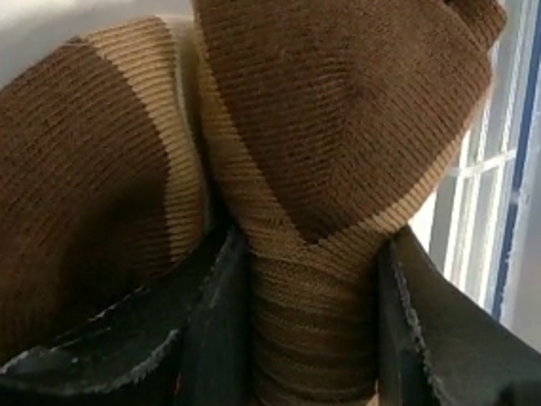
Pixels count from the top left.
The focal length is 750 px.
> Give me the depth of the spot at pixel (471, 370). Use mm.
Estimated at 74 mm.
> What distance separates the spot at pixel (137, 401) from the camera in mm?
I'd estimate 65 mm.
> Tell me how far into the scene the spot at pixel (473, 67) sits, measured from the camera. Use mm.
113 mm from the camera.
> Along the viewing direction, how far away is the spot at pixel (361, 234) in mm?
Its depth is about 120 mm.
